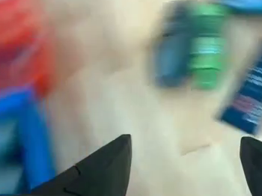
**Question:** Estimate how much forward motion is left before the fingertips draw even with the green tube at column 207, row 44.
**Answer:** 8.4in

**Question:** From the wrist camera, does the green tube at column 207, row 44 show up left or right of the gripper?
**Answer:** right

